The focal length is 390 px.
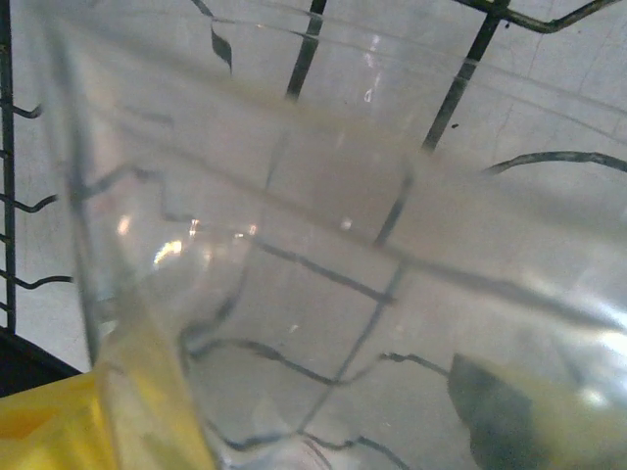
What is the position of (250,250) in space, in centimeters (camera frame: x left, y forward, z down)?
(2.2, 14.3, 0.5)

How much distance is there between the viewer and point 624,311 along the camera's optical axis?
11.5 cm

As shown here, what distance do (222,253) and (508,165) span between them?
0.330 feet

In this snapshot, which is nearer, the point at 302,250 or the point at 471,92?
the point at 471,92

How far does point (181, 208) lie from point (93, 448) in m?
0.089

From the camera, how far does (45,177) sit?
0.476ft

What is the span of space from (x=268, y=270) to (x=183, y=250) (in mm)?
35

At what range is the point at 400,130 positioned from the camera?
11.6 cm

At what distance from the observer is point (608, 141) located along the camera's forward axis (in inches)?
3.98

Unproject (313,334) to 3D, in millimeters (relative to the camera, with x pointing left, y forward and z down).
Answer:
(-2, 146, 37)

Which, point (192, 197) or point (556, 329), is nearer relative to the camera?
point (556, 329)

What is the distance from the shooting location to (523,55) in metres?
0.100

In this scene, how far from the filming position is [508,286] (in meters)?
0.123

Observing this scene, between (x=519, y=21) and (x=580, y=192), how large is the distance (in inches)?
1.96

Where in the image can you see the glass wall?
[343,245]

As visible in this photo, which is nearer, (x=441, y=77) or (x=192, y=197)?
(x=441, y=77)

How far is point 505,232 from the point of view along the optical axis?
0.392 ft

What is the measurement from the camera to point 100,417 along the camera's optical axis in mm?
74
